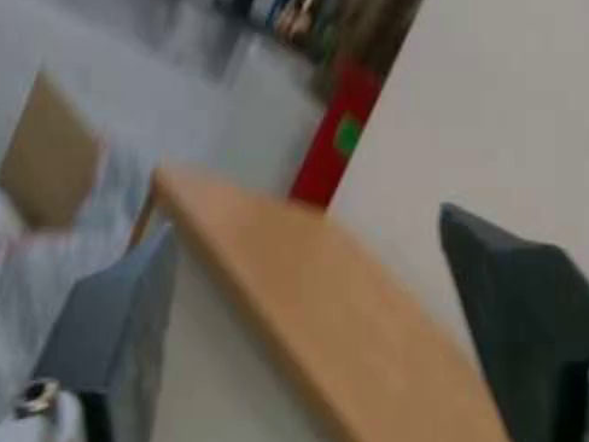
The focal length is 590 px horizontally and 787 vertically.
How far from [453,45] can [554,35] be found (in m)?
0.12

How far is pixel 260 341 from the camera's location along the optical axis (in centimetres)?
48.5

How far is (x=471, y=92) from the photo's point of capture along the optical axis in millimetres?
767

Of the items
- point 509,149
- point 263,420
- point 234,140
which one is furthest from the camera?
point 234,140

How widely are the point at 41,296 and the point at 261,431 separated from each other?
38.8 cm

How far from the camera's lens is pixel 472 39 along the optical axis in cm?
77.1

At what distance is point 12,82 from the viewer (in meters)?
1.68

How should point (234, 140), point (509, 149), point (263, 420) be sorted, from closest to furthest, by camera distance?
point (263, 420)
point (509, 149)
point (234, 140)

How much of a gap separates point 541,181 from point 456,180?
10.2cm

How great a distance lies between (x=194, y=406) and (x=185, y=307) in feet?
0.22

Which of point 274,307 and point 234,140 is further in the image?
point 234,140

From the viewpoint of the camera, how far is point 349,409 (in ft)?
1.43

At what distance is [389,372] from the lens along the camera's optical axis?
1.737 feet

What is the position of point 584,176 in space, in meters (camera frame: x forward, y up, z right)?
(0.688, 0.038, 0.333)

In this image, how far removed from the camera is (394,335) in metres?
0.60

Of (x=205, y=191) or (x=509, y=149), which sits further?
(x=509, y=149)

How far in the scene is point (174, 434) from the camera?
1.779 feet

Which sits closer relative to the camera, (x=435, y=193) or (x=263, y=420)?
(x=263, y=420)

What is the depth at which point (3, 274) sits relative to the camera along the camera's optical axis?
0.74 meters

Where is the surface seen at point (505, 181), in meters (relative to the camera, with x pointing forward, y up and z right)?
(0.737, 0.037, 0.259)

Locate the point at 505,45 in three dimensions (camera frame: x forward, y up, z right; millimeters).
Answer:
(747, 166, 264)

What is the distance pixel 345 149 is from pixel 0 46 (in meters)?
1.33

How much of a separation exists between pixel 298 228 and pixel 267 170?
56.4 centimetres
